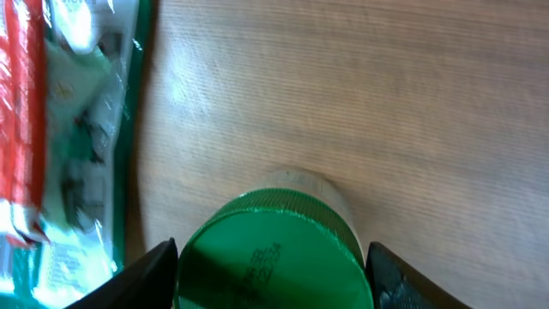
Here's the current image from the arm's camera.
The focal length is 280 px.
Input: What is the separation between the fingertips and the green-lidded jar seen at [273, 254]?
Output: 14 millimeters
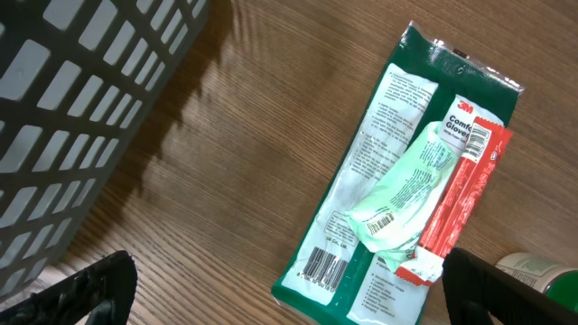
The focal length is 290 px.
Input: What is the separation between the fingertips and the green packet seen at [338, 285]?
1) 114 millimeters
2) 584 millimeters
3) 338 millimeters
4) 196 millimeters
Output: 4
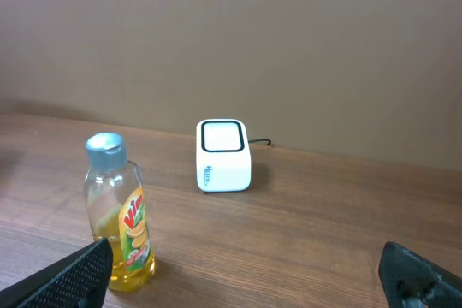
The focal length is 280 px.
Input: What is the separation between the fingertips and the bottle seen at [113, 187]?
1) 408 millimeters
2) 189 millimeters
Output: 2
